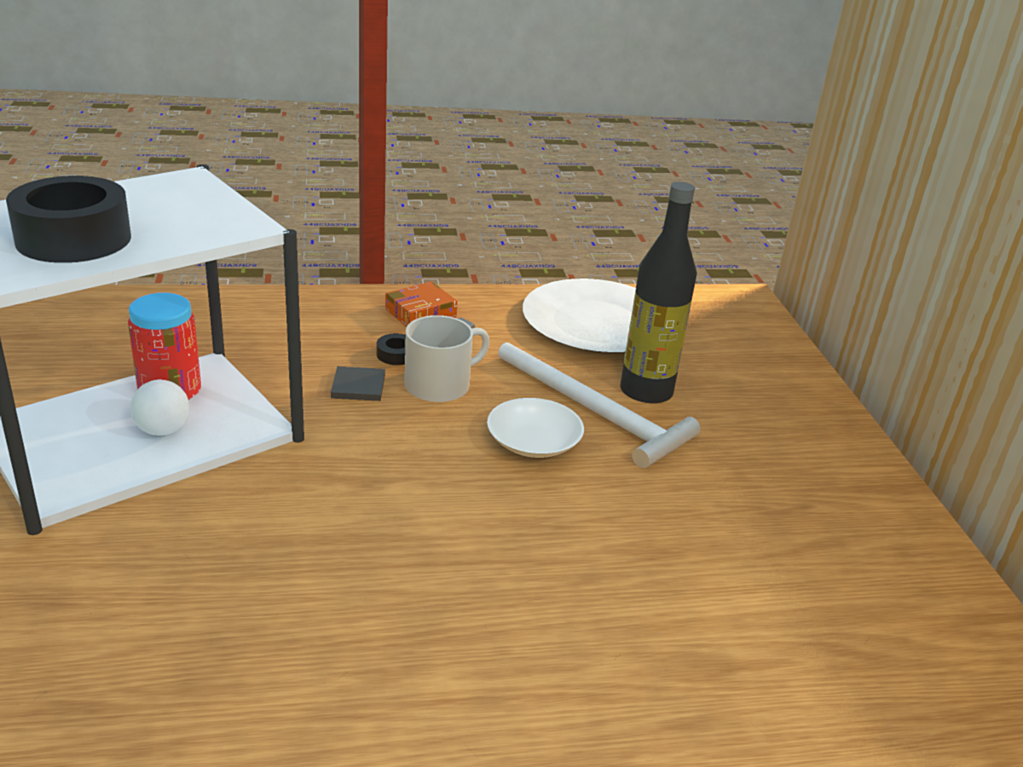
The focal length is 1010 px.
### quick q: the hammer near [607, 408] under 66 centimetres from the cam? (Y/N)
N

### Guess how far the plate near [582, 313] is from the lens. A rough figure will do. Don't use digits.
one hundred fifty-nine centimetres

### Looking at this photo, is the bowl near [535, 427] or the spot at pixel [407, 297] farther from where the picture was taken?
the spot at pixel [407, 297]

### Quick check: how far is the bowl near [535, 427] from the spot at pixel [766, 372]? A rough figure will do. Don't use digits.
thirty-nine centimetres

